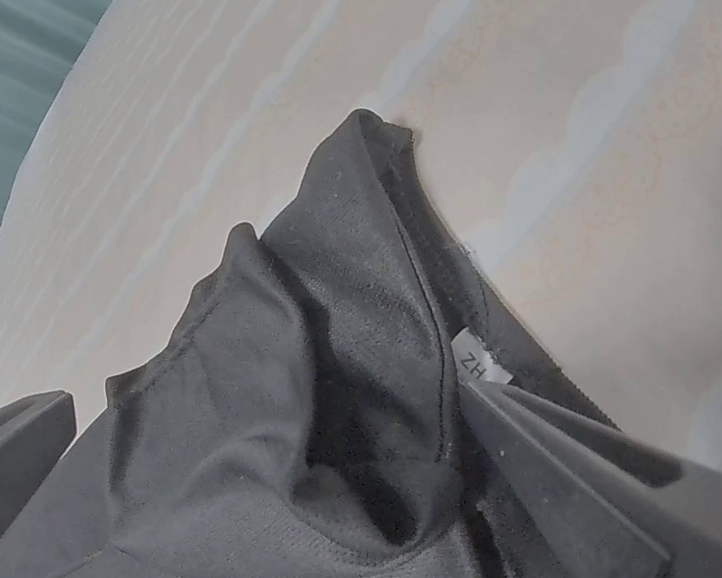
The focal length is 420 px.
The depth of point column 315, row 332 is 13.4 centimeters.
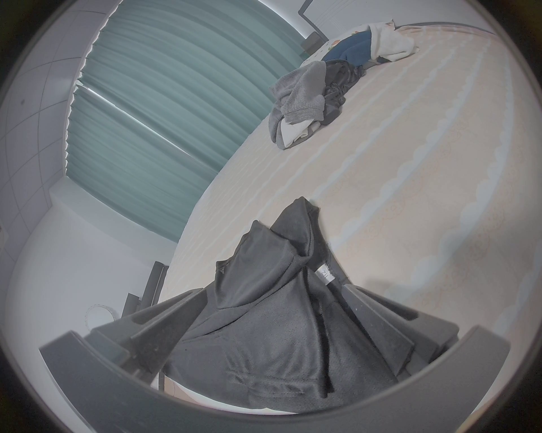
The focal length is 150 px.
The depth of point column 180, row 259 is 74.6 centimeters.
